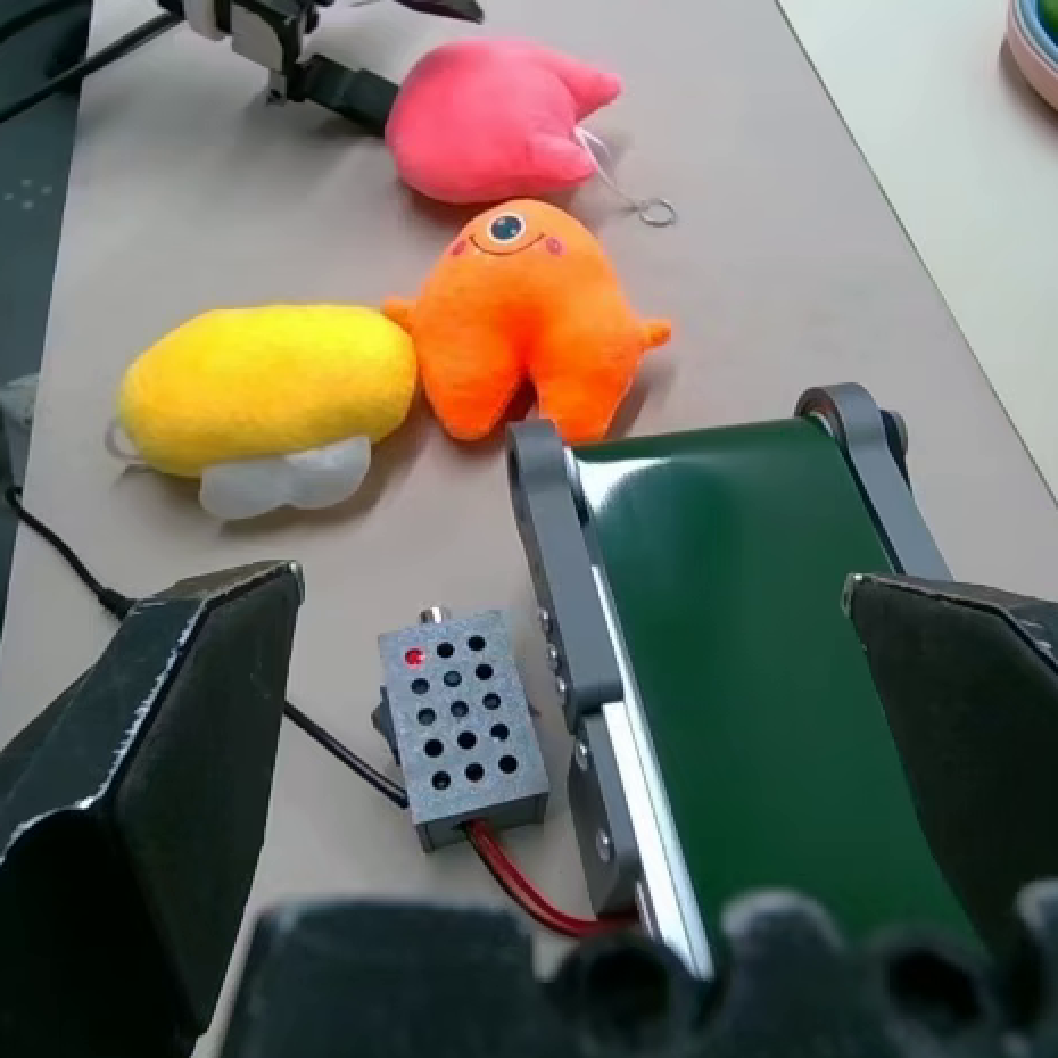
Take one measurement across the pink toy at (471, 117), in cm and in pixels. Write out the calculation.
Physical size ≈ 8.7 cm
Opposite edges: (399, 94), (590, 155)
Size in pixels = sqrt((590 - 399)^2 + (155 - 94)^2) = 201 px
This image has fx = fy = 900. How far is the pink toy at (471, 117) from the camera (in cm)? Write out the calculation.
Distance from the camera = focal length * physical size / size in pixels = 900 * 8.7 / 201 = 39.0 cm
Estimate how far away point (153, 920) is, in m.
0.06
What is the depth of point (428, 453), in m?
0.33
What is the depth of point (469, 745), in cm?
26.0
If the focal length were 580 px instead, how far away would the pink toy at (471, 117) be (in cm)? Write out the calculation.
Distance from the camera = focal length * physical size / size in pixels = 580 * 8.7 / 201 = 25.1 cm
